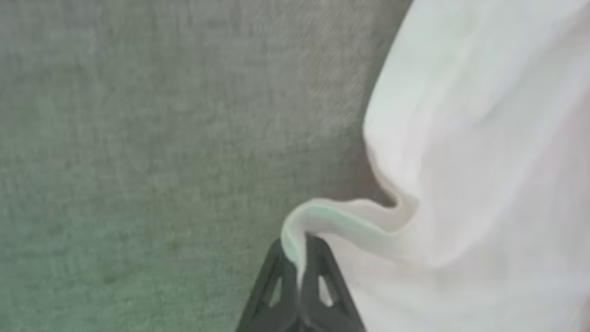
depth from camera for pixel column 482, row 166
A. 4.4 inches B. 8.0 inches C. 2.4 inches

A.

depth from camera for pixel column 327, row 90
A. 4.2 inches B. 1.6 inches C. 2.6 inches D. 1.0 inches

A.

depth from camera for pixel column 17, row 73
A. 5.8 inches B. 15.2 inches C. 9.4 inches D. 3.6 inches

D.

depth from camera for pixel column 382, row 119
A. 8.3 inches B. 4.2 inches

B.

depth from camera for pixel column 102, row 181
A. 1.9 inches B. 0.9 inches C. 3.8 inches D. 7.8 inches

C.

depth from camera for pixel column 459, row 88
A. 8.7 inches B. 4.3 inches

B.

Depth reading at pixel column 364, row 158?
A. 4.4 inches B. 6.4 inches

A.

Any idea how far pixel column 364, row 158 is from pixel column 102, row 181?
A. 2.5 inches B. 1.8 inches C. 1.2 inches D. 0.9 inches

A.

